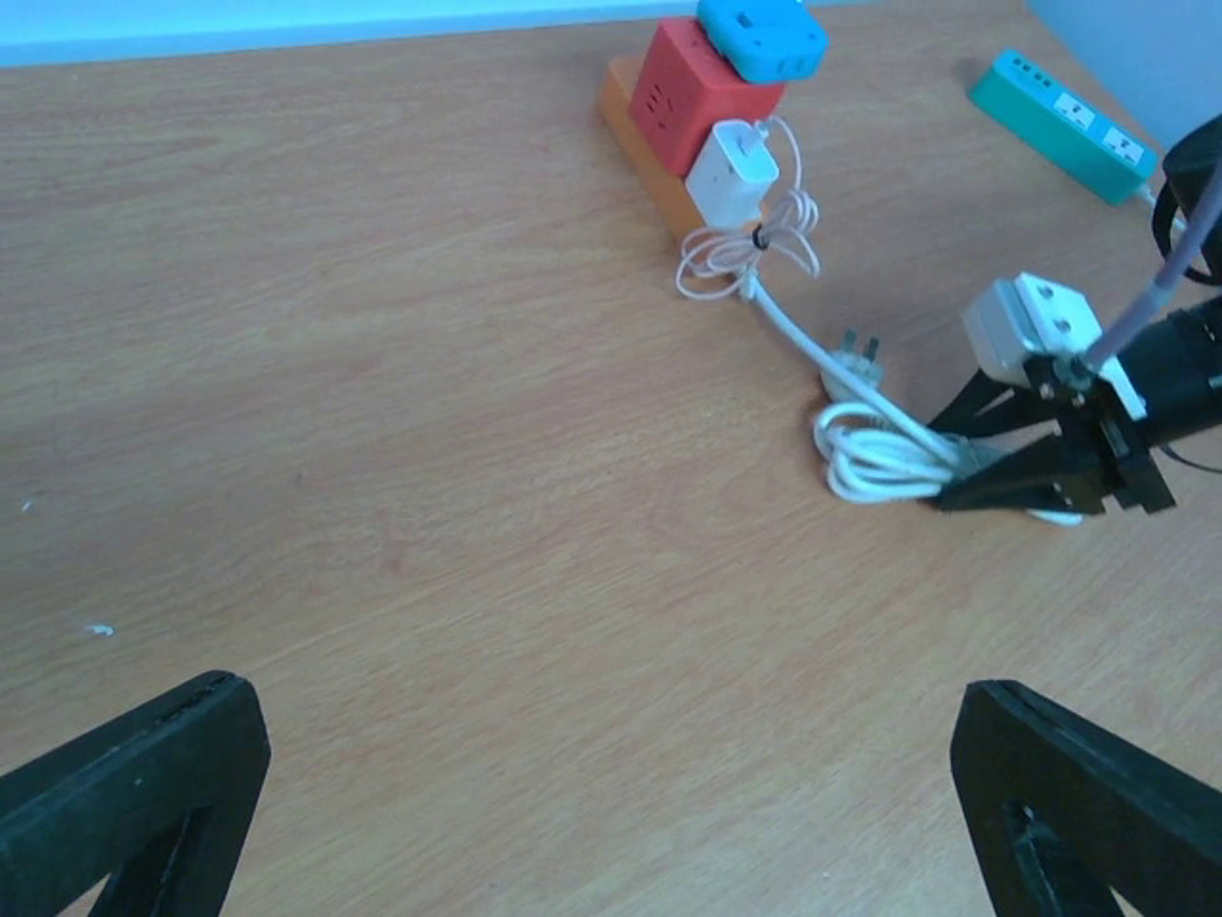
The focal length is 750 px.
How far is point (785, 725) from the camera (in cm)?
33.9
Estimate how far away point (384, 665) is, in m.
0.303
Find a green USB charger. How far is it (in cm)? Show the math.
Location: (1016, 94)
Edge pixels: (988, 70), (1141, 185)
Span in pixels = √((1141 − 988)² + (185 − 70)²) = 191 px
Real span ≈ 15.5 cm
Depth = focal length × real span ÷ span in pixels = 750 × 15.5 ÷ 191 = 60.9 cm
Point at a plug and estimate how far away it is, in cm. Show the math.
Location: (736, 170)
Edge pixels: (709, 226), (756, 128)
Span in pixels = √((756 − 709)² + (226 − 128)²) = 109 px
Real span ≈ 5.8 cm
Depth = focal length × real span ÷ span in pixels = 750 × 5.8 ÷ 109 = 39.9 cm
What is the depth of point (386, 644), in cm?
30.7
